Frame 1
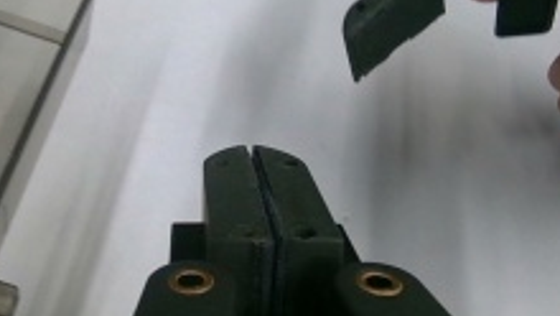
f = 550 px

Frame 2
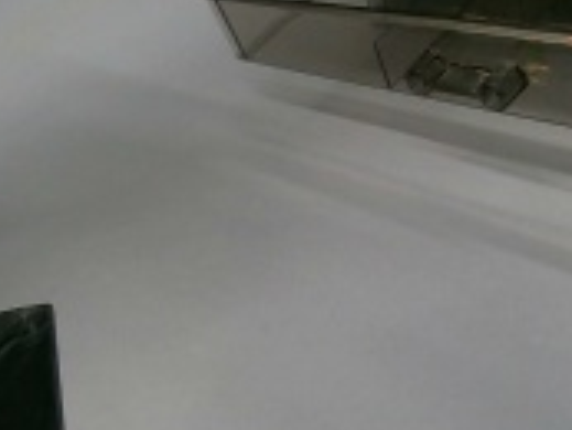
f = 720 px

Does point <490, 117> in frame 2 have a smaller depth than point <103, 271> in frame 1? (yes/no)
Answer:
no
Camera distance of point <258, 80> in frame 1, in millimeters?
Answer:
244 millimetres
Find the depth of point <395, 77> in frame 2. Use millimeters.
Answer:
232 millimetres
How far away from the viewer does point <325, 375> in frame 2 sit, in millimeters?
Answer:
194 millimetres
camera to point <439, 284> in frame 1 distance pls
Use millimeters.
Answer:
217 millimetres
